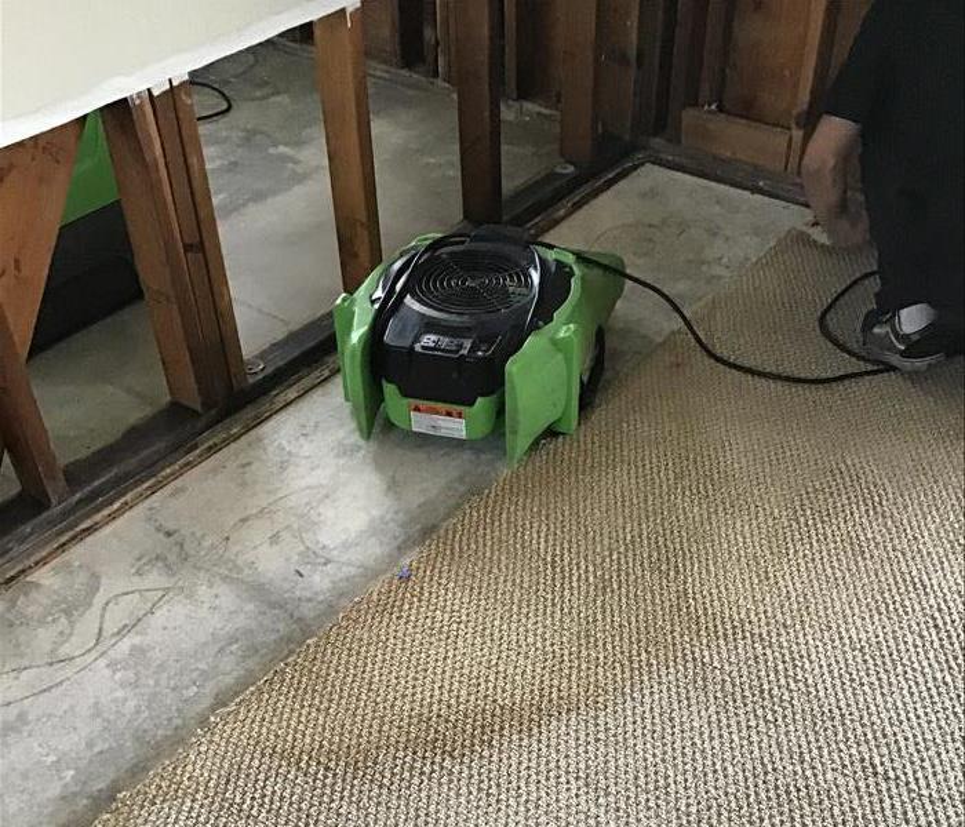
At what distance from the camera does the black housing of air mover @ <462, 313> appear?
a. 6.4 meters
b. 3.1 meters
b
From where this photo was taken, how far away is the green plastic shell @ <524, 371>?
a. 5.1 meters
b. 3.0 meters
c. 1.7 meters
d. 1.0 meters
b
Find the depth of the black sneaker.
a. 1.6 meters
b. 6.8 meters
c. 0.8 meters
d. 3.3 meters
d
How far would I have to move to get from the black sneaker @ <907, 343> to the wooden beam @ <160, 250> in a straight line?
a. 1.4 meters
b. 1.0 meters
a
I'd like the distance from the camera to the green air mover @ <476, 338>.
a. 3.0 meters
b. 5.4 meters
a
